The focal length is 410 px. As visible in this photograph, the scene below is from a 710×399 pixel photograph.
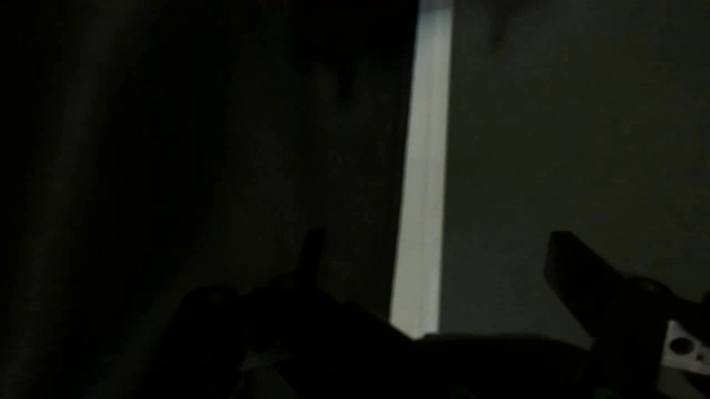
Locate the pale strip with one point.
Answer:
(424,166)

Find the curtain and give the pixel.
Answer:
(166, 166)

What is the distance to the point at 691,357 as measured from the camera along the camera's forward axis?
11.3 centimetres

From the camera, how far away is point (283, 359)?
11.5 cm
